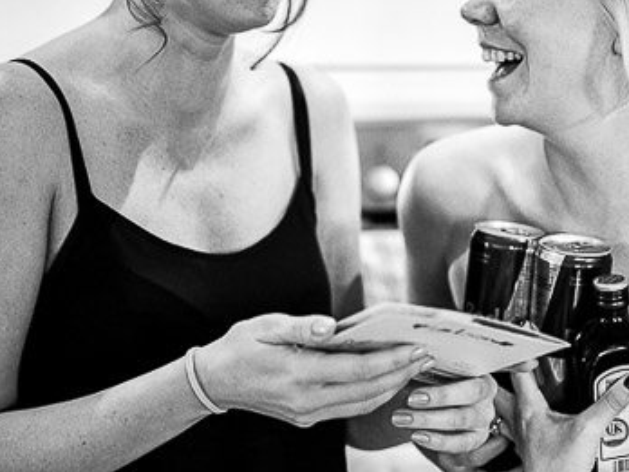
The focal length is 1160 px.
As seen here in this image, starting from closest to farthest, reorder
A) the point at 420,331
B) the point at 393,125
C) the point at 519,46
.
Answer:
the point at 420,331
the point at 519,46
the point at 393,125

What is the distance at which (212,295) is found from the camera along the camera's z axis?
1052mm

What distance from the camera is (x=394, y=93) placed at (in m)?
1.98

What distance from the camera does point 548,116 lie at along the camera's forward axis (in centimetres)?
107

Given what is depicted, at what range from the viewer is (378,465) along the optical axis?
5.94ft

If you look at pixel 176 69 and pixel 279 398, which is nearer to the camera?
pixel 279 398

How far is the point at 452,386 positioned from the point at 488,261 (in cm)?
12

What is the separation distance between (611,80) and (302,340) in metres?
0.41

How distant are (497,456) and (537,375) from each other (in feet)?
0.31

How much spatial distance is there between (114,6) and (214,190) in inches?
7.5

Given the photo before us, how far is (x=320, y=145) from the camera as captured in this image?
3.91 ft

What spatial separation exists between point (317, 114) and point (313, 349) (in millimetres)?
365

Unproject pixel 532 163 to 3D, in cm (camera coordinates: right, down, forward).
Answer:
(23, -8, 119)

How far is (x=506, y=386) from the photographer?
3.53 feet

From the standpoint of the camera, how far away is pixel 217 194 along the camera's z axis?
110 cm

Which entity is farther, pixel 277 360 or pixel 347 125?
pixel 347 125

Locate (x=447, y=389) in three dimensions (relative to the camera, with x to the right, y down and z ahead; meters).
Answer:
(0.11, 0.13, 0.98)

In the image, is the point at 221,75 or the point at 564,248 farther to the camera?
the point at 221,75

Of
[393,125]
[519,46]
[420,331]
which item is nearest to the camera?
[420,331]

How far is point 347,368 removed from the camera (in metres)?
0.90

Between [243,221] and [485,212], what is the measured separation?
26cm

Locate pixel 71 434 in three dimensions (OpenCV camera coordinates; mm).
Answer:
(-197, 163, 976)

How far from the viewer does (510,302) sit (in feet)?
3.23
